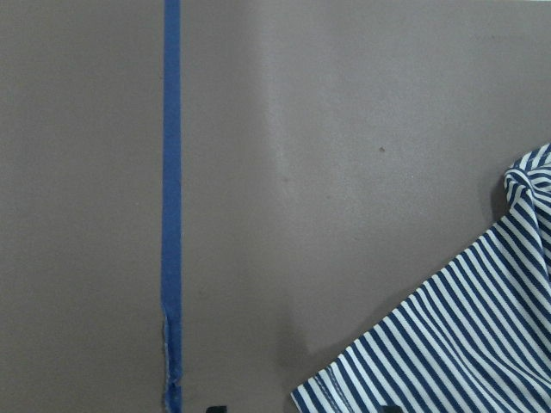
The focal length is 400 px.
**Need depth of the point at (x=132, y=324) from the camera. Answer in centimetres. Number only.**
19.2

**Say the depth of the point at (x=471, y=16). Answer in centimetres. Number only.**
27.6

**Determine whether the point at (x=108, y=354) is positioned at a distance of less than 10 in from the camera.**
yes

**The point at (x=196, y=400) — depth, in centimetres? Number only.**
18.4

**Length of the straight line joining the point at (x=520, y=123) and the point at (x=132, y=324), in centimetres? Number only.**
25.5

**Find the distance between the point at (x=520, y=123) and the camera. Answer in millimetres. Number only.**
251

